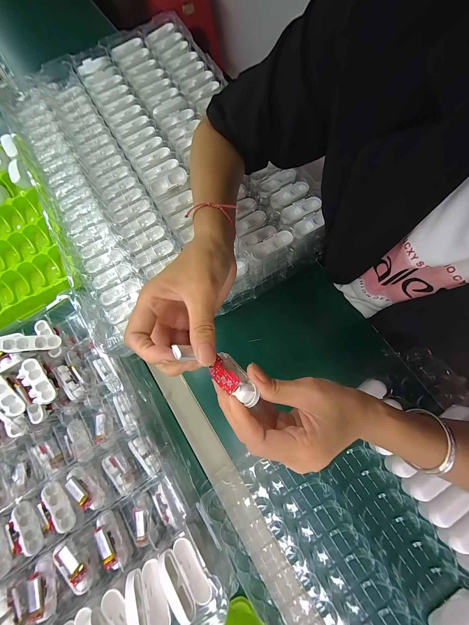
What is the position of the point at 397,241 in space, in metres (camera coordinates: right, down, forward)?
(0.151, -0.065, 0.214)

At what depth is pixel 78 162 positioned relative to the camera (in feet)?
1.37

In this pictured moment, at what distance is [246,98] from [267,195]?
134mm

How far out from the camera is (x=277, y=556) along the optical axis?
11.16 inches

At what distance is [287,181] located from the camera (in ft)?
1.21

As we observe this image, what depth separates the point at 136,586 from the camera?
235 millimetres

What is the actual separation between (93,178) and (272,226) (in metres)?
0.34

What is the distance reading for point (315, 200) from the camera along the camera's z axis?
35.6 centimetres

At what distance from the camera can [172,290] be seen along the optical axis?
18.5 centimetres

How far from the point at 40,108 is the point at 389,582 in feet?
3.08

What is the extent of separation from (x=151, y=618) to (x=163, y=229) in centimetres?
48.8

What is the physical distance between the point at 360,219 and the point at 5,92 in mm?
694

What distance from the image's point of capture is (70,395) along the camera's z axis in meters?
0.31

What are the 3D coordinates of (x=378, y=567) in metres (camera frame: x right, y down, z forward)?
(0.177, 0.315, 0.266)

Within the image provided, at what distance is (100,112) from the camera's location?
0.44m

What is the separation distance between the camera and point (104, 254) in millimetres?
356

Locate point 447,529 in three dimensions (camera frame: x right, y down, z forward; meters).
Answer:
(0.258, 0.265, 0.266)

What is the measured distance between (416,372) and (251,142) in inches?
15.34

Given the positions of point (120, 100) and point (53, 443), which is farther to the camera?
point (120, 100)

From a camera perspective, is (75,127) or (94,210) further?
(75,127)

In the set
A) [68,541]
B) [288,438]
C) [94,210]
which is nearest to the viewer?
[288,438]

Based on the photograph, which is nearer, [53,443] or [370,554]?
[370,554]

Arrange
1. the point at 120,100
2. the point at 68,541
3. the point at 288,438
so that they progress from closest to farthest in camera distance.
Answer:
the point at 288,438
the point at 68,541
the point at 120,100
